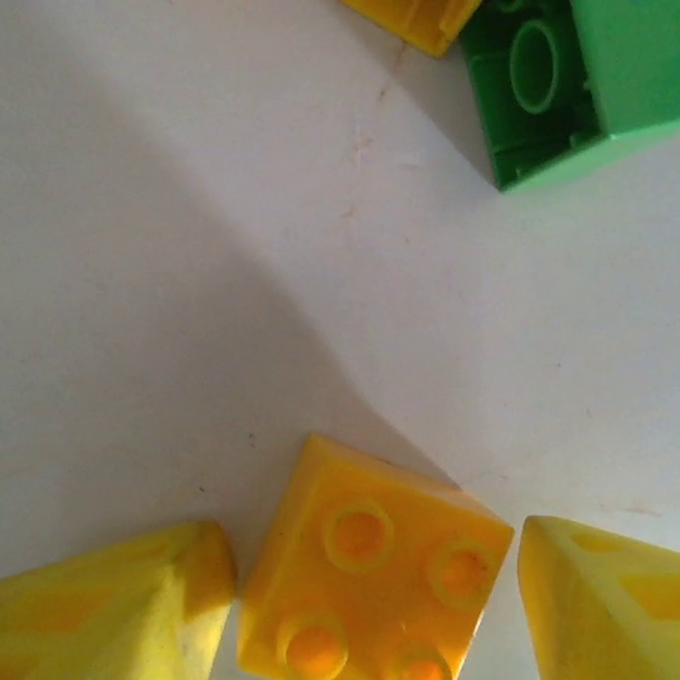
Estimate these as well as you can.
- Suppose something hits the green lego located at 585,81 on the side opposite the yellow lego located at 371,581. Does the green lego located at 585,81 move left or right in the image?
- Left
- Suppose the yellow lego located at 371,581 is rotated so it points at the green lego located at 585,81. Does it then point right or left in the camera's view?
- Right
